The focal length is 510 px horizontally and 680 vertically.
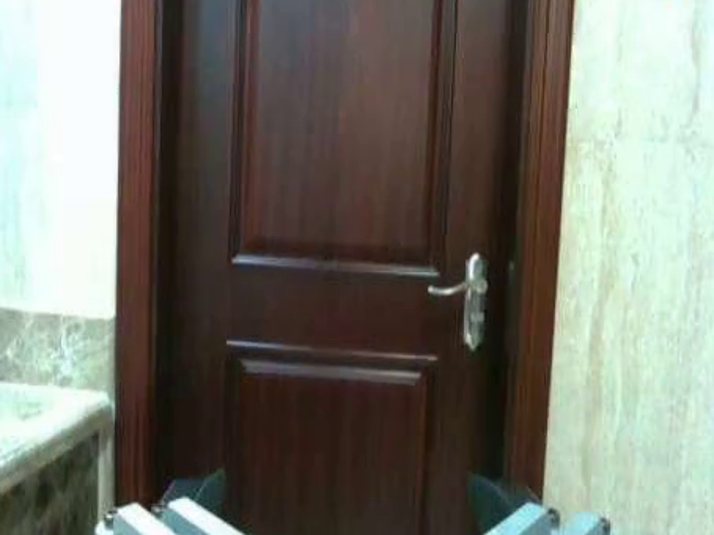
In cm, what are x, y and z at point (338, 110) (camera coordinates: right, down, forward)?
(-3.7, -23.3, 103.7)

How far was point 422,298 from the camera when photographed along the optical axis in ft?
3.365

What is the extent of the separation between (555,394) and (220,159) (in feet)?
2.361

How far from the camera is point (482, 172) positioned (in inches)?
40.81

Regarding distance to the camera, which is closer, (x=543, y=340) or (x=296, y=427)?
(x=543, y=340)

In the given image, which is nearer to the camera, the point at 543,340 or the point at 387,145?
the point at 543,340

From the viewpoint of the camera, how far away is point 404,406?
1017 mm

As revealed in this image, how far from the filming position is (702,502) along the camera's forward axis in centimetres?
93.2

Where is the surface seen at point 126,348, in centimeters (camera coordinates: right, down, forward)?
(-42.0, 11.0, 89.8)

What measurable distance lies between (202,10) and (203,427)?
62.8cm

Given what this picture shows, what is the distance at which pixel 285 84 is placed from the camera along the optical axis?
103.4 cm

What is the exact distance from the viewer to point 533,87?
37.47 inches

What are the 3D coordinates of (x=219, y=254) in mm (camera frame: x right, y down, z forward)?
(-277, -20, 1016)

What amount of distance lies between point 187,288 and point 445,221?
52.6cm

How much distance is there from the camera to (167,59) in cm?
95.6

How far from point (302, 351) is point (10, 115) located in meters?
0.647

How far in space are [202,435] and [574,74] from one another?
872mm

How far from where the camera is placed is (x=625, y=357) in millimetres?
939

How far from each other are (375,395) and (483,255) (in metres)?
0.299

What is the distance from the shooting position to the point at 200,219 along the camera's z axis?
1.016 metres
